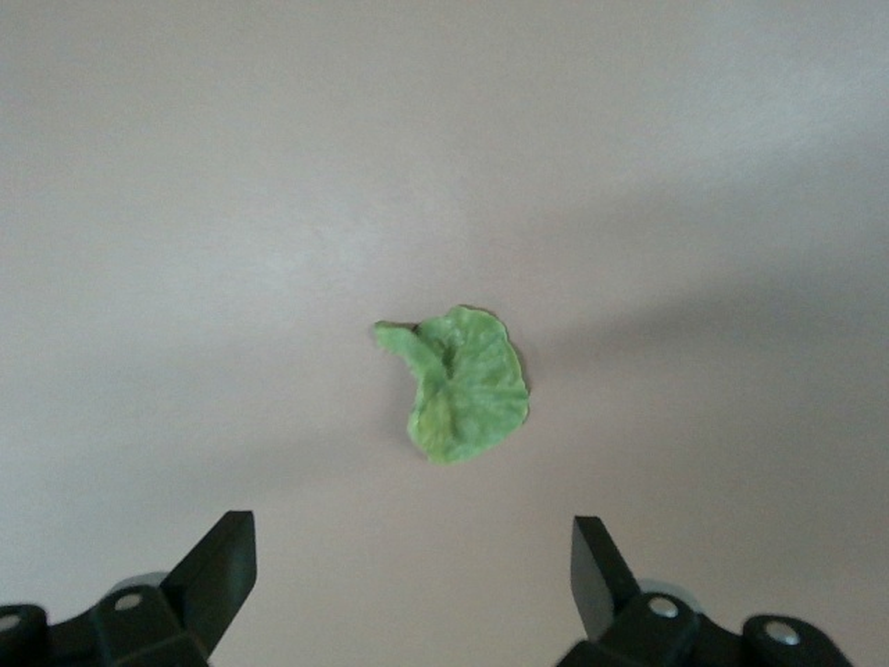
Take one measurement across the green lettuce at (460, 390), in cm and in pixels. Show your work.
Physical span ≈ 10.6 cm
Edge pixels: (436, 317), (481, 450)
Span in the image = √((481 − 436)² + (450 − 317)²) = 140 px
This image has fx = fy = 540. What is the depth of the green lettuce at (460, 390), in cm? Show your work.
Distance from the camera = focal length × physical span / span in the image = 540 × 10.6 / 140 = 40.9 cm
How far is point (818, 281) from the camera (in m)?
0.361
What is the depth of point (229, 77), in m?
0.374
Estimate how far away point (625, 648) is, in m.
0.091
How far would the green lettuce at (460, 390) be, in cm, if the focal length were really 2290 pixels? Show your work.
Distance from the camera = focal length × physical span / span in the image = 2290 × 10.6 / 140 = 173.4 cm
